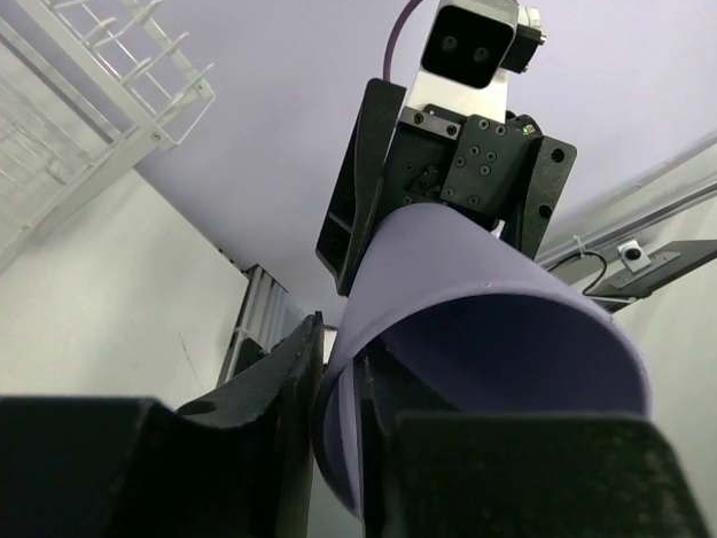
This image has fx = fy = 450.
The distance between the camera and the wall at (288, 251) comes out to 34.3 inches.
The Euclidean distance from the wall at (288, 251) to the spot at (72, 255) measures 15.5 inches.
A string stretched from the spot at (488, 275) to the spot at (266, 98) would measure 26.2 inches.
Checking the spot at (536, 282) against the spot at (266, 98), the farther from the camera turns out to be the spot at (266, 98).
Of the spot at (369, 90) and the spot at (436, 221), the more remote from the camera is the spot at (369, 90).
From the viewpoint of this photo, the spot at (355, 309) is 5.0 inches away.
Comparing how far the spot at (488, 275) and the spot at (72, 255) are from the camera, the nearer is the spot at (488, 275).
